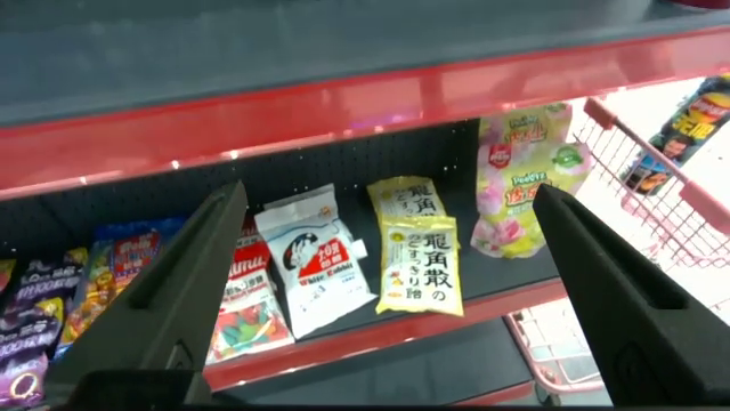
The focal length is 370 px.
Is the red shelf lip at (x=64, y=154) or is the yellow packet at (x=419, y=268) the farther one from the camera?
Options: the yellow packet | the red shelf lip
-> the yellow packet
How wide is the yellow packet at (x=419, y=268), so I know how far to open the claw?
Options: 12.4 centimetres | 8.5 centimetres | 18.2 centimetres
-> 12.4 centimetres
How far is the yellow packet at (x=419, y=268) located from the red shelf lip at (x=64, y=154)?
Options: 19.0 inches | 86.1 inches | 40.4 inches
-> 19.0 inches
